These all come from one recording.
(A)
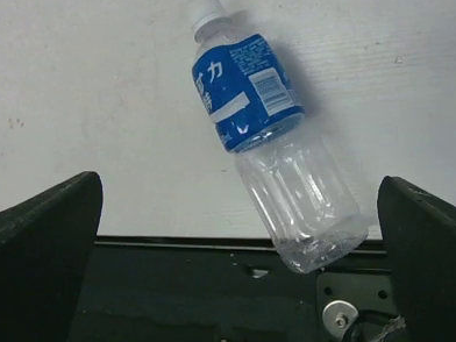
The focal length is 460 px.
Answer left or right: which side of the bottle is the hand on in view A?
left
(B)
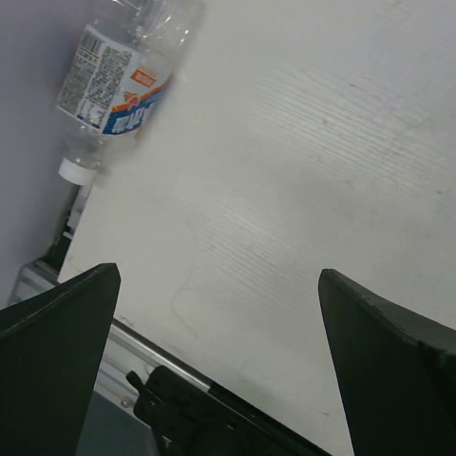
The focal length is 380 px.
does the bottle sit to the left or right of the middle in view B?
left
